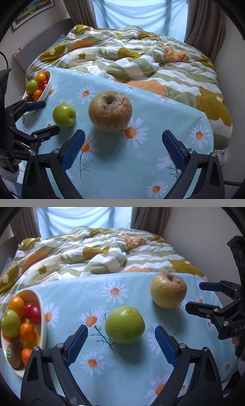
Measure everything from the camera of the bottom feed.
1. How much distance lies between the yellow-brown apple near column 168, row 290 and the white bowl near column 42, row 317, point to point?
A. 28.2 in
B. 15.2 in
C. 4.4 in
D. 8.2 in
D. 8.2 in
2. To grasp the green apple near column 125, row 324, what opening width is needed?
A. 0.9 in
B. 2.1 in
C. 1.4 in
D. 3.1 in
B. 2.1 in
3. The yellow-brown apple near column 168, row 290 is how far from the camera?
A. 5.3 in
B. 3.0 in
A. 5.3 in
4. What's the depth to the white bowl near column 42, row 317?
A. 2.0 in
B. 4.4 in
B. 4.4 in
